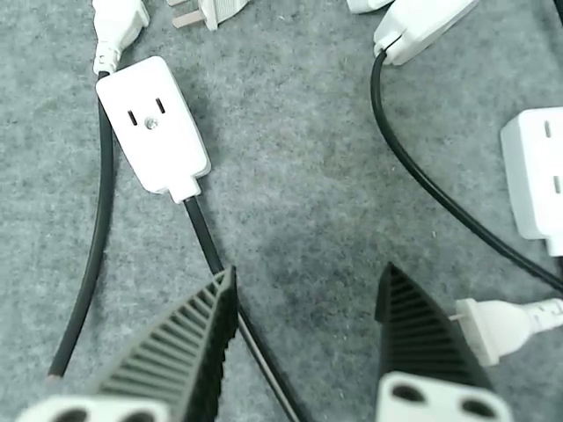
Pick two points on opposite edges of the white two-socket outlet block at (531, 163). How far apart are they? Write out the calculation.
True span ≈ 5.0 cm
Edges: (531, 110), (531, 238)
Apparent span = 238 - 110 = 128 px
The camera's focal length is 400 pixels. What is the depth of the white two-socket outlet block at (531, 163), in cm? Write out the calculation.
Distance = focal length × true span / apparent span = 400 × 5.0 / 128 = 15.6 cm
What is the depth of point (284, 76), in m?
0.185
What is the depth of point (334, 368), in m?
0.154
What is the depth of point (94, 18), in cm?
18.2
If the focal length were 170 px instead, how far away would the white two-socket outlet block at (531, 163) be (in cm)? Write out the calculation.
Distance = focal length × true span / apparent span = 170 × 5.0 / 128 = 6.6 cm
